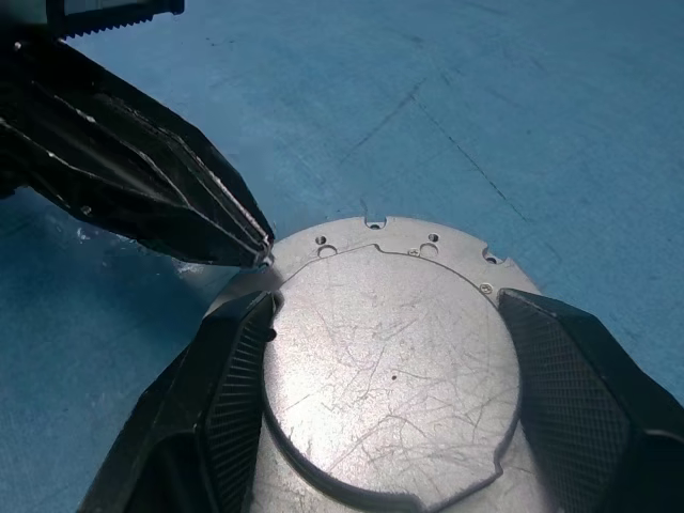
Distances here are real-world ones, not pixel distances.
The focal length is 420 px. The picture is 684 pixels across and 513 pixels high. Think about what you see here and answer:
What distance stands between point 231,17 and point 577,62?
0.199 metres

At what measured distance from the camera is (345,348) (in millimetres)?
91

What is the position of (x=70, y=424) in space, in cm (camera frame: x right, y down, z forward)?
(-7.1, 4.4, 11.0)

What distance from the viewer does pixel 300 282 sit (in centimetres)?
10.4

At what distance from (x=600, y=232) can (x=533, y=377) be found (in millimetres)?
102

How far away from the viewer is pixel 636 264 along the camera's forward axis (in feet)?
0.501

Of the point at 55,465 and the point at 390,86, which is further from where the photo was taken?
the point at 390,86

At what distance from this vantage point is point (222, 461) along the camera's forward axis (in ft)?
0.219

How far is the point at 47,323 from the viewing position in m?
0.128

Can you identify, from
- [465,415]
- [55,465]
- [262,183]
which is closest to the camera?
[465,415]

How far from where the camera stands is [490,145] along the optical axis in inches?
7.37

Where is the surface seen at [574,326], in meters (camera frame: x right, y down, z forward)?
(0.043, 0.012, 0.077)

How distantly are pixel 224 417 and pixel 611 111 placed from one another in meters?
0.225

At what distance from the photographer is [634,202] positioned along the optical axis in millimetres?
170

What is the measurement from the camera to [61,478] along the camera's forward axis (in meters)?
0.103

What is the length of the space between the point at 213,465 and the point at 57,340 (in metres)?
0.089

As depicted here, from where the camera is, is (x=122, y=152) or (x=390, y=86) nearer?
(x=122, y=152)

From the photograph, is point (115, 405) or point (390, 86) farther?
point (390, 86)

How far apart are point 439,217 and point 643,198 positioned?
0.086 meters

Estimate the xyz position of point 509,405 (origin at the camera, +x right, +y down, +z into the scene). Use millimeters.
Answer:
(34, 29, 84)

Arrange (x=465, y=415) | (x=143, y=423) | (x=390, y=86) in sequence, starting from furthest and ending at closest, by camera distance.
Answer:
(x=390, y=86)
(x=465, y=415)
(x=143, y=423)

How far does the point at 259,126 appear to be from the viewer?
0.191 metres

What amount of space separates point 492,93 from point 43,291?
20.9 cm
